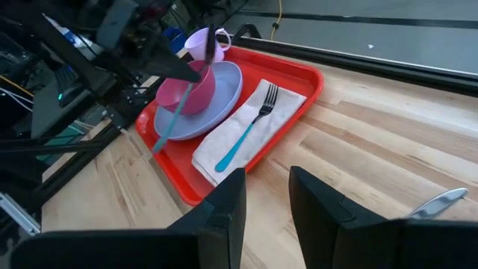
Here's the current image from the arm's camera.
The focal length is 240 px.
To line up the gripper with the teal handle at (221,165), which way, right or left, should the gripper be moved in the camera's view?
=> left
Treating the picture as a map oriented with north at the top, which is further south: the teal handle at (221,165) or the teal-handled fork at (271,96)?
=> the teal handle
